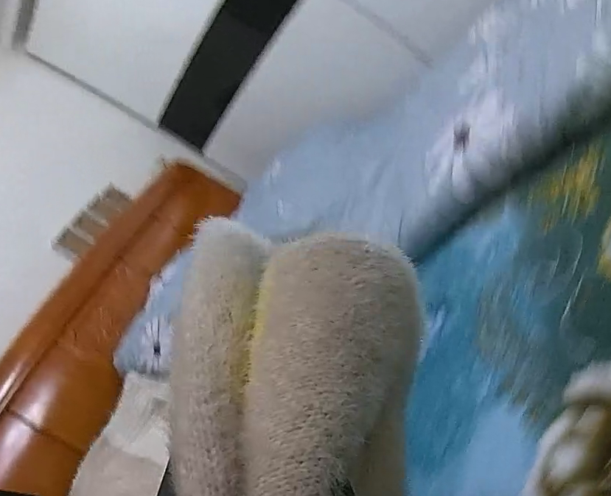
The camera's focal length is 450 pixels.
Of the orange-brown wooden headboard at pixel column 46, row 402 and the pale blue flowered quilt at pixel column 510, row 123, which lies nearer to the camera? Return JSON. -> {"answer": "pale blue flowered quilt"}
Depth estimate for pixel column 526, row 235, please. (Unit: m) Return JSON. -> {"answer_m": 0.49}
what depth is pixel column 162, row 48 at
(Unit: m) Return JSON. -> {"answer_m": 1.90}
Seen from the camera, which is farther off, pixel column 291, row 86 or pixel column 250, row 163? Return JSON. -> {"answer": "pixel column 250, row 163"}
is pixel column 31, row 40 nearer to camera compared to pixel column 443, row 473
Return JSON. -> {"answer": false}
